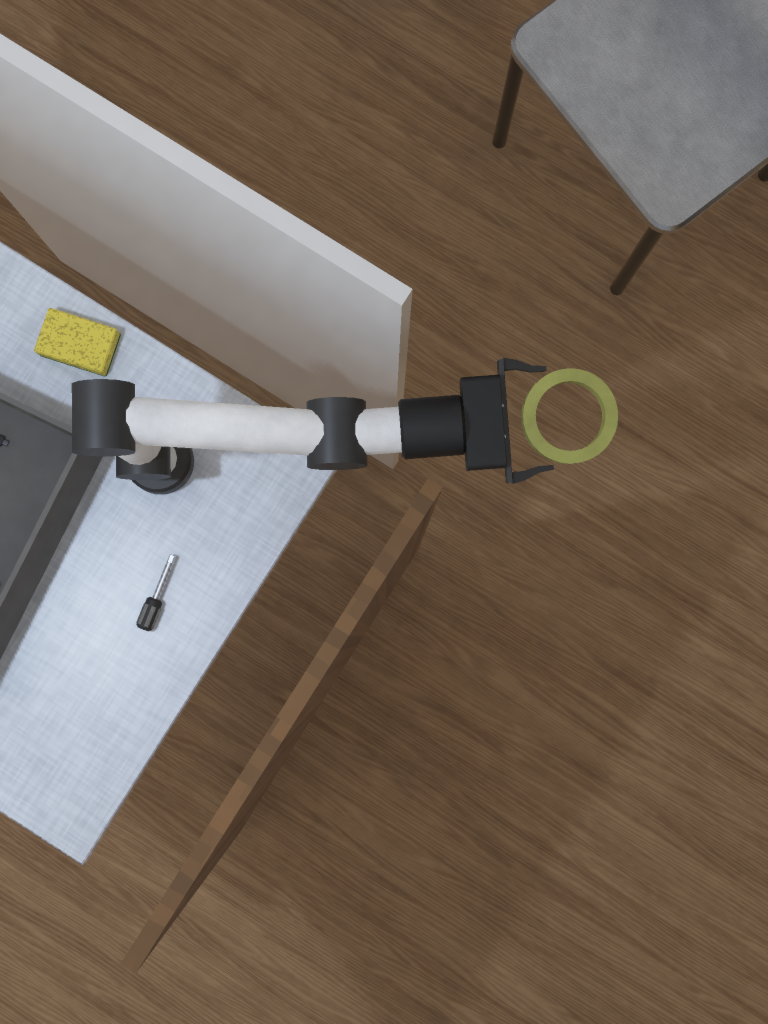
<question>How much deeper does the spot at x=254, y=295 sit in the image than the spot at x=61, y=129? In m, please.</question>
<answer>My estimate is 0.26 m.</answer>
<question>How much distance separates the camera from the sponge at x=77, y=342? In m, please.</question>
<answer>It's 1.79 m away.</answer>
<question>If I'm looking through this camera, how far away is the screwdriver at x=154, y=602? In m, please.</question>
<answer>Its depth is about 1.77 m.</answer>
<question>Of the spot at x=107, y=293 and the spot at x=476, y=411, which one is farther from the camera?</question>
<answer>The spot at x=107, y=293 is deeper.</answer>
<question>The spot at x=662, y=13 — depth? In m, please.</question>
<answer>It's roughly 2.32 m from the lens.</answer>
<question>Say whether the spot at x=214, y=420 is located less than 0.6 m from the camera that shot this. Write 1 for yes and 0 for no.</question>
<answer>0</answer>
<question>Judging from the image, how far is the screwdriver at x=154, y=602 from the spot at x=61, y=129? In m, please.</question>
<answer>It's about 0.59 m.</answer>
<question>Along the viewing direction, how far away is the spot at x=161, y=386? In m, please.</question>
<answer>I'd estimate 1.81 m.</answer>
